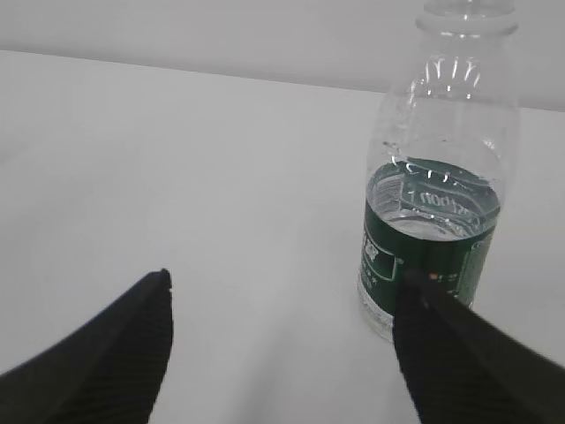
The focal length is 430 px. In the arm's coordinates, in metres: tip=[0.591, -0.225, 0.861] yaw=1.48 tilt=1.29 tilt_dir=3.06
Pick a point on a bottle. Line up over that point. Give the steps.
Bottle: at (438, 220)
Spot straight below the gripper: below the picture
Error right in the picture ≈ 0.065 m
Error up in the picture ≈ 0.051 m
Picture right, in the arm's axes = (cos(yaw), sin(yaw)) = (cos(1.48), sin(1.48)) = (0.091, 0.996)
Picture up, in the arm's axes = (-sin(yaw), cos(yaw)) = (-0.996, 0.091)
Move = error right * picture right + error up * picture up = 0.065 * (0.091, 0.996) + 0.051 * (-0.996, 0.091) = (-0.045, 0.069) m
Goal = tip + move = (0.591, -0.225) + (-0.045, 0.069) = (0.546, -0.156) m
Length of the move = sqrt((-0.045)^2 + 0.069^2) = 0.082 m
Already lined up (within 0.02 m)? 0.082 >= 0.02, so no
